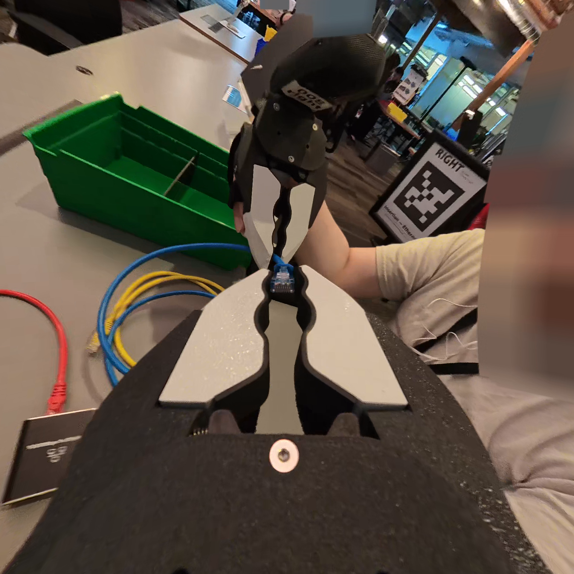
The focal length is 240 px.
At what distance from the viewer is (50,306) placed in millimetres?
275

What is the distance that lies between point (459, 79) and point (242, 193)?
7.309m

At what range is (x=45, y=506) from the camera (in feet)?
0.644

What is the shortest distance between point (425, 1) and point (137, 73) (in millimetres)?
7161

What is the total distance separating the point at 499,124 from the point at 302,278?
7.286 metres

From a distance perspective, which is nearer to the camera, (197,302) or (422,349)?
(197,302)

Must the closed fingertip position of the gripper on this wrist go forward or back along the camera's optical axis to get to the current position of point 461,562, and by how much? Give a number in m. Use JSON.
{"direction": "back", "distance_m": 0.106}

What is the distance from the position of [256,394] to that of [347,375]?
27mm

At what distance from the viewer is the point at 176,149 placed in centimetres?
46.0

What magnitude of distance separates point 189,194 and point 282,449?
536 mm

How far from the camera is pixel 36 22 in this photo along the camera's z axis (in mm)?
757

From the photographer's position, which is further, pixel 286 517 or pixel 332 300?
pixel 332 300

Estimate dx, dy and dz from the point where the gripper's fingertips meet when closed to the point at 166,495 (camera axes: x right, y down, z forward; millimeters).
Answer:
(-21, 46, -100)

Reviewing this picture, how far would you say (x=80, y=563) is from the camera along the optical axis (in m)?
0.037

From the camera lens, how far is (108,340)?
27.2 cm

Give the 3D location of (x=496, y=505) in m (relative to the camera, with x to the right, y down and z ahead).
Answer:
(0.040, 0.042, 0.046)

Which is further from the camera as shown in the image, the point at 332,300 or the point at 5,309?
the point at 5,309

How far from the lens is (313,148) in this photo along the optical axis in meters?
0.225

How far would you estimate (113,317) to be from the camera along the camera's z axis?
0.292 metres

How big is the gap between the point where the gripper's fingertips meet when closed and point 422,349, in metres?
0.374

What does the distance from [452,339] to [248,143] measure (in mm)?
393

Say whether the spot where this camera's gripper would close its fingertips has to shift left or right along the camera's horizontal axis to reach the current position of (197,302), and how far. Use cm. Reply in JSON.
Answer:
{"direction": "left", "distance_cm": 13.5}

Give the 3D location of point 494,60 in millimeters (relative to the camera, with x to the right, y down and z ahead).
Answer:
(4198, -4585, 4876)

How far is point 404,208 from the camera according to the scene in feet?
2.656

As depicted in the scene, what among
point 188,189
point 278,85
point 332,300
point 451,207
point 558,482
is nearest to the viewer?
point 332,300

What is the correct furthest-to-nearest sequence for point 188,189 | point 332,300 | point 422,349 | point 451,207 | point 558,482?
point 451,207 → point 188,189 → point 422,349 → point 558,482 → point 332,300

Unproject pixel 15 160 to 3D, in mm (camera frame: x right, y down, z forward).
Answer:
(-402, -188, 357)
